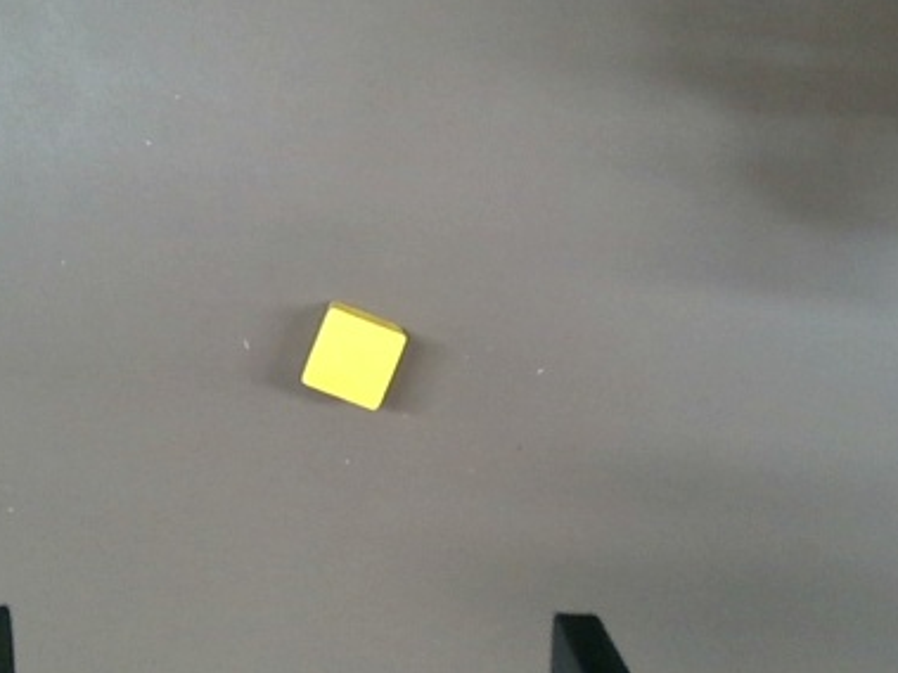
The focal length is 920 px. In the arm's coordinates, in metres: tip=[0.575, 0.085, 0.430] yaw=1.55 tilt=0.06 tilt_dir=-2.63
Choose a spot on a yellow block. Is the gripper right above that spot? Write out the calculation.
Yellow block: at (358, 347)
Where the gripper would land: (349, 362)
Error right in the image ≈ 0.006 m
Error up in the image ≈ 0.009 m
Image right, in the arm's axes = (cos(yaw), sin(yaw)) = (cos(1.55), sin(1.55)) = (0.021, 1.000)
Image up, in the arm's axes = (-sin(yaw), cos(yaw)) = (-1.000, 0.021)
Move = error right * image right + error up * image up = 0.006 * (0.021, 1.000) + 0.009 * (-1.000, 0.021) = (-0.009, 0.006) m
Target = tip + move = (0.575, 0.085) + (-0.009, 0.006) = (0.566, 0.091) m
Distance to move = sqrt((-0.009)^2 + 0.006^2) = 0.011 m
Lined up (within 0.02 m)? 0.011 < 0.02, so yes
